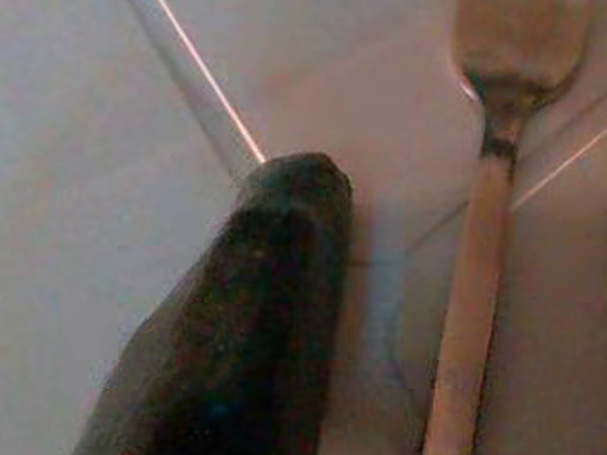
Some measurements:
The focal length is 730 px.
| larger camera distance the surface at (307, 429) or the slim metal fork at (521, 34) | slim metal fork at (521, 34) |
| the surface at (568, 68) depth from viewpoint (mm) | 113 |
| measured depth of the surface at (246, 257) (mm) | 77 |
| farther target (the surface at (235, 425), the surface at (563, 375)) | surface at (563, 375) |
| measured depth of the surface at (436, 131) (mm) | 111 |
| dist the surface at (436, 131) to the slim metal fork at (521, 34) (mm) | 25 |
| the surface at (33, 454) depth estimate (mm) | 94 |
